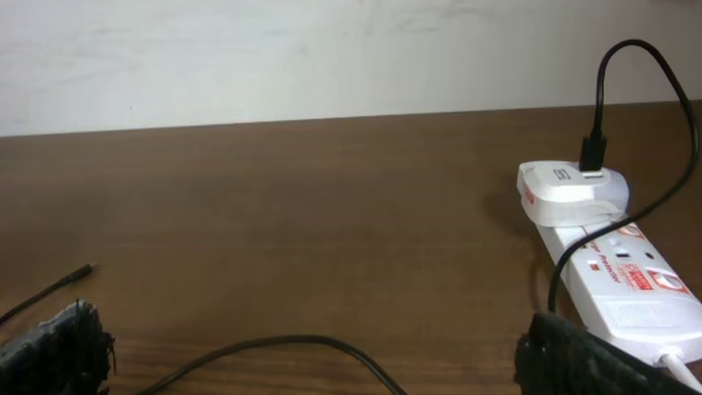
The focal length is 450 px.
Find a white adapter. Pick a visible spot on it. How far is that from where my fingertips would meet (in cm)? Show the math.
Where the fingertips would meet: at (316, 329), depth ≈ 9.5 cm
White adapter: at (571, 197), depth ≈ 32.8 cm
Forward = object depth − fingertip depth = 32.8 − 9.5 = 23.3 cm
Right of the fingertips ≈ 19.0 cm
Down from the fingertips ≈ -1.2 cm
Straight-line distance = √(forward² + right² + down²) = √(23.3² + 19.0² + (-1.2)²) = 30.1 cm
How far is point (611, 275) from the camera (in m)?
0.289
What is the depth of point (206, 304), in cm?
34.0
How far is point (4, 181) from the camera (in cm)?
56.1
